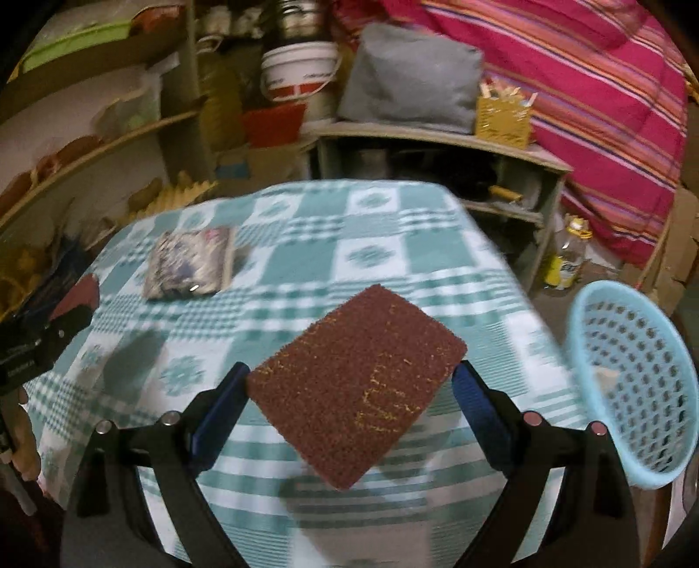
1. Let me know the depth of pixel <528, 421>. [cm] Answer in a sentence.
Pixel <528, 421> has a depth from the camera of 6.4 cm.
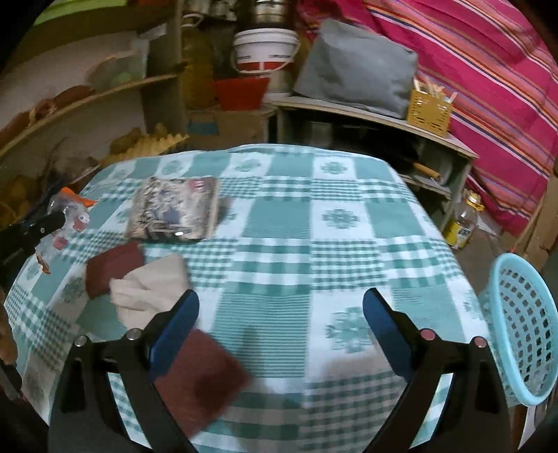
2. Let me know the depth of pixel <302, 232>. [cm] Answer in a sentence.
Pixel <302, 232> has a depth from the camera of 25.2 cm.
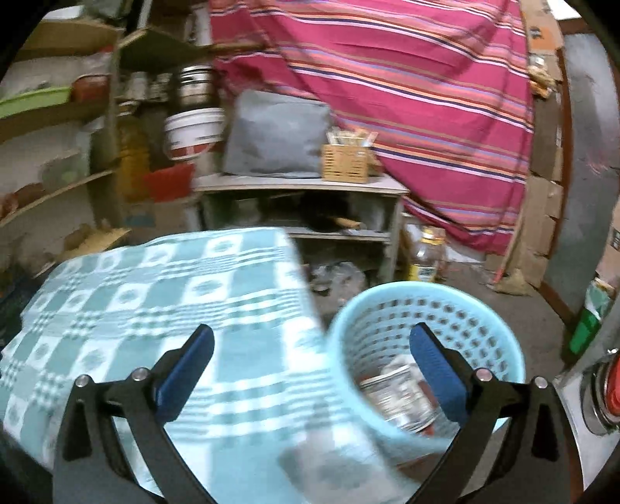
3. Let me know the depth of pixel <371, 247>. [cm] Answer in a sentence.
Pixel <371, 247> has a depth from the camera of 112.8 cm.
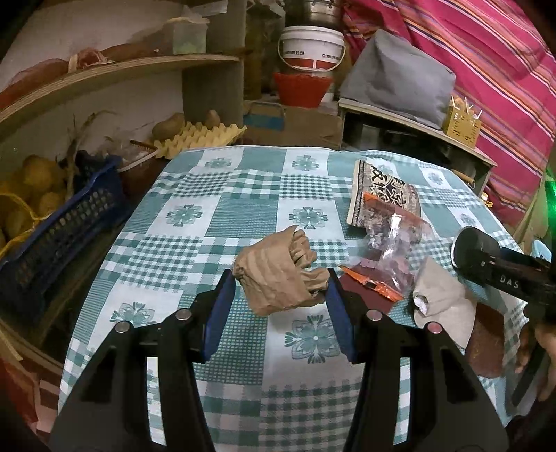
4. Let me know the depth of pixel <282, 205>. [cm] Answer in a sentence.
Pixel <282, 205> has a depth from the camera of 28.3 cm.
